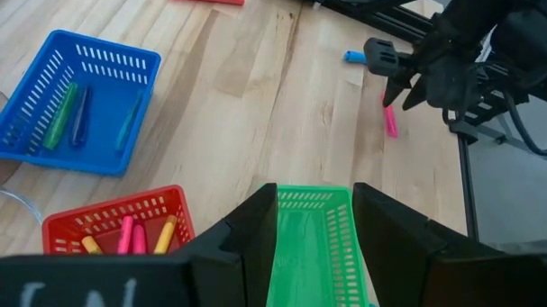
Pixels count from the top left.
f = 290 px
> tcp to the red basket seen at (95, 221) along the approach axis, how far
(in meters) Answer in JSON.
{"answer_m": 0.135}
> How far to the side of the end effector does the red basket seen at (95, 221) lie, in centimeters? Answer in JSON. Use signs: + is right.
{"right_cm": -19.6}
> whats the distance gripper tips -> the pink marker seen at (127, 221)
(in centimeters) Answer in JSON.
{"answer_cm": 25.1}
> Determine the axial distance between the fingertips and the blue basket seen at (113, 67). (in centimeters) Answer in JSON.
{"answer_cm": 27.2}
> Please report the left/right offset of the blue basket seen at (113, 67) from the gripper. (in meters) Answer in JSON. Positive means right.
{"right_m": -0.231}
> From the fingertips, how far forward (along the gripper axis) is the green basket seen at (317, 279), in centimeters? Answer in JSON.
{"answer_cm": 17.1}
